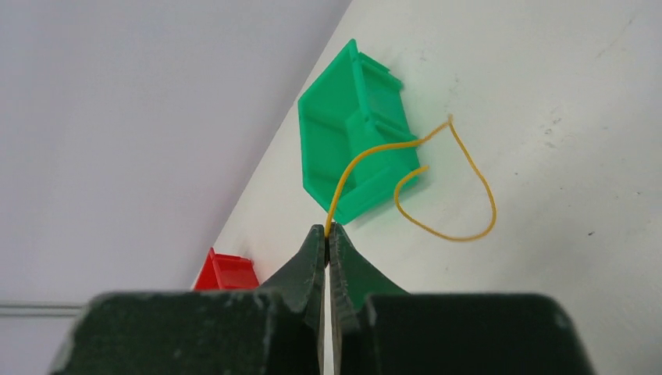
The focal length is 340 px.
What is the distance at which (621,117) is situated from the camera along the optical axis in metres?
0.230

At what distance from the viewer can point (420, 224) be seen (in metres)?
0.346

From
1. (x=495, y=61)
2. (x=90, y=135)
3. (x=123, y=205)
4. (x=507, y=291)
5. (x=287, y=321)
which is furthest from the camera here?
(x=123, y=205)

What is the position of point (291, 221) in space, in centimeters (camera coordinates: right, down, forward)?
(-6.8, 5.2, 57.1)

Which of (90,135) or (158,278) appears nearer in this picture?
(90,135)

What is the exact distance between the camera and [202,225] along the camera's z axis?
83.2cm

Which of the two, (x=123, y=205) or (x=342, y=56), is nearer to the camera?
(x=342, y=56)

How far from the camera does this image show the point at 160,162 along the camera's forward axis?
69.8cm

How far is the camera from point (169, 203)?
76.5 cm

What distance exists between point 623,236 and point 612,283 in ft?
0.101

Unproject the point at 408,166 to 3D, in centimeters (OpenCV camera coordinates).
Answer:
(7.9, -2.5, 34.4)

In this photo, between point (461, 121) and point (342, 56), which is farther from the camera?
point (342, 56)

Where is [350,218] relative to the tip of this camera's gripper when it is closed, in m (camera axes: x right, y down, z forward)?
(0.024, 0.015, 0.249)

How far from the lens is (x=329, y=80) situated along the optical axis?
43.5cm

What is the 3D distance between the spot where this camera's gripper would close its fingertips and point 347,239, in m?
0.029

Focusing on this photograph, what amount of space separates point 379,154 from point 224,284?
12.87 inches

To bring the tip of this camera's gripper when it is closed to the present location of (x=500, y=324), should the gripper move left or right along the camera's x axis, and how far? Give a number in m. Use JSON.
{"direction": "right", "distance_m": 0.017}

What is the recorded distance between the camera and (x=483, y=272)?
0.923 feet

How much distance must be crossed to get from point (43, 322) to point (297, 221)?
75.8cm

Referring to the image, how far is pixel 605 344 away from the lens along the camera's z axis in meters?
0.208

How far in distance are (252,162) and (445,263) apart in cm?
54.2

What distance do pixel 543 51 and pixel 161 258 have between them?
0.897 metres

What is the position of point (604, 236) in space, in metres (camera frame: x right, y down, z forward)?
(0.181, 0.030, 0.221)

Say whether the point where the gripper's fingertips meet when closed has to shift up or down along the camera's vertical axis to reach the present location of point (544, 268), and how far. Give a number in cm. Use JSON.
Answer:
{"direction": "down", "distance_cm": 3.9}

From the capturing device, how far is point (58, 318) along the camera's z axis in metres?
0.846

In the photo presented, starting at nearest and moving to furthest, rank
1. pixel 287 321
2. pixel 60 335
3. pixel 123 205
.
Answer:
pixel 287 321
pixel 123 205
pixel 60 335

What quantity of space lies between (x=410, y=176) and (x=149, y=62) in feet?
1.642
